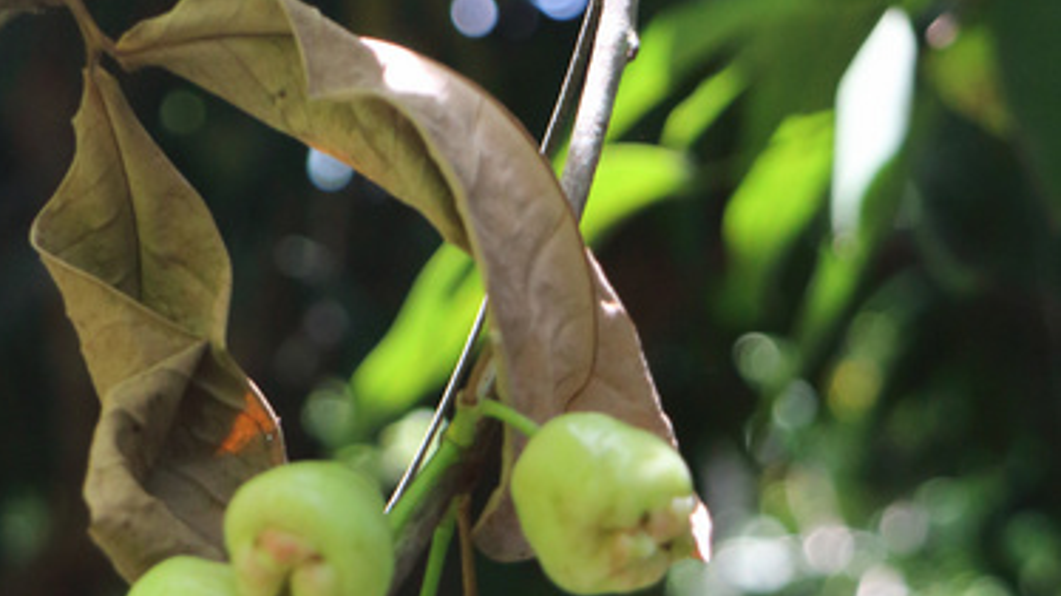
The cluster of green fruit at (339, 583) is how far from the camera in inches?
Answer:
15.6
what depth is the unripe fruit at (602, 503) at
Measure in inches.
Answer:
15.9
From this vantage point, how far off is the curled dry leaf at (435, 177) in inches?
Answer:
17.4
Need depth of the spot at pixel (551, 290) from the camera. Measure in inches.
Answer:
16.9
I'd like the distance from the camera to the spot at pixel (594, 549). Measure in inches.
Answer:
16.1
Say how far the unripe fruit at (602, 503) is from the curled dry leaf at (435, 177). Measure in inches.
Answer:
2.6
